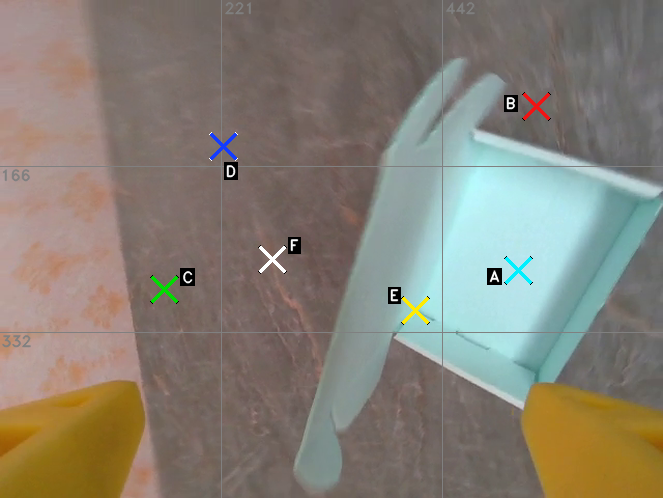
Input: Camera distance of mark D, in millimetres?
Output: about 403 mm
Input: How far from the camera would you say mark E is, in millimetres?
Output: about 330 mm
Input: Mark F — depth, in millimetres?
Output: about 405 mm
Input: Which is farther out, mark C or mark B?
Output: mark C
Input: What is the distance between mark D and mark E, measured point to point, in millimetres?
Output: about 242 mm
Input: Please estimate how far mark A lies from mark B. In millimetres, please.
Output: about 109 mm
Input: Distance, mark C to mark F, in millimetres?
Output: about 189 mm
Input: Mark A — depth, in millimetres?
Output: about 286 mm
